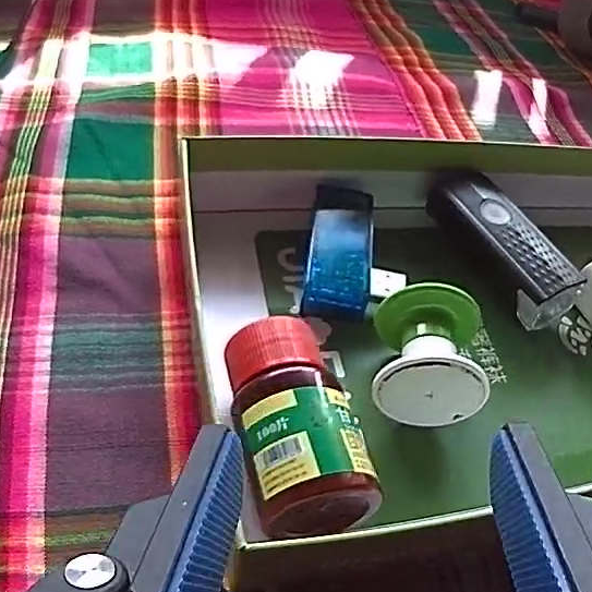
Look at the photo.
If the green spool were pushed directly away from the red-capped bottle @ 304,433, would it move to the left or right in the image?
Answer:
right
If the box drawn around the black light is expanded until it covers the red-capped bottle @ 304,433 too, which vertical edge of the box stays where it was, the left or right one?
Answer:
right
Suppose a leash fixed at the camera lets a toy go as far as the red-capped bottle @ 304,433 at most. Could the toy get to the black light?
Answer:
no
